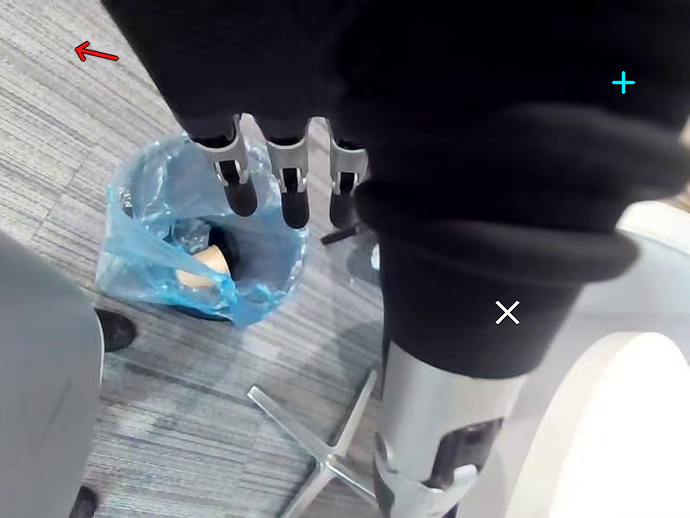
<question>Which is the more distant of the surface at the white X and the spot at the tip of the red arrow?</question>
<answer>the spot at the tip of the red arrow</answer>
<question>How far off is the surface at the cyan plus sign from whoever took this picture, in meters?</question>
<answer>0.042 m</answer>
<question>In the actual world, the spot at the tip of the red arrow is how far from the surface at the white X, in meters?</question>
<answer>0.756 m</answer>
